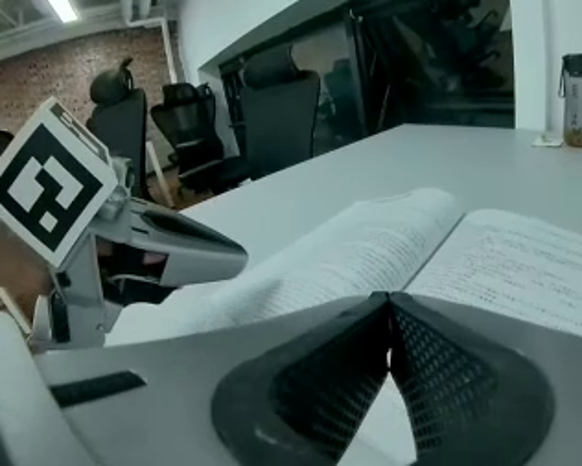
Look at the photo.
<question>what is distance of the book at (514, 264) to the camera
(in m)</question>
<answer>about 0.194 m</answer>
<question>Any idea how far the book at (514, 264) is from the surface at (177, 45), in m?</question>
<answer>about 4.503 m</answer>
<question>How far is the surface at (284, 284) to the surface at (374, 96), in m?</question>
<answer>about 1.380 m</answer>
